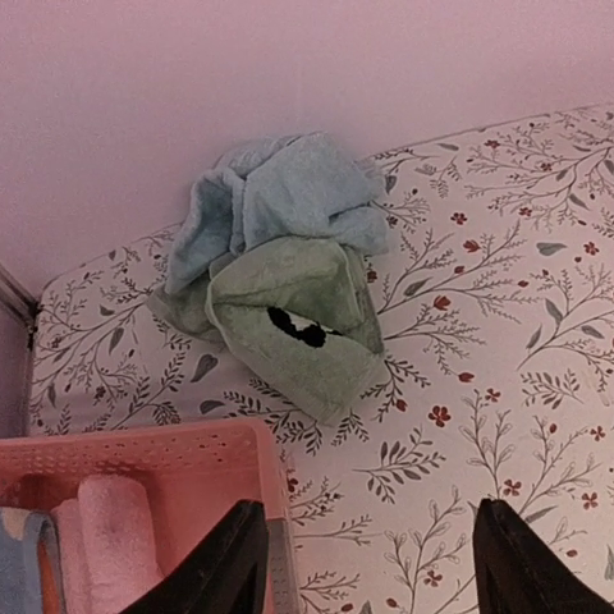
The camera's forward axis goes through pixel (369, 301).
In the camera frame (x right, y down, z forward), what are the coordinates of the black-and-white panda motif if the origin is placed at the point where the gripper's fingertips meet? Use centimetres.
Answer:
[-4.8, -2.8, 23.5]
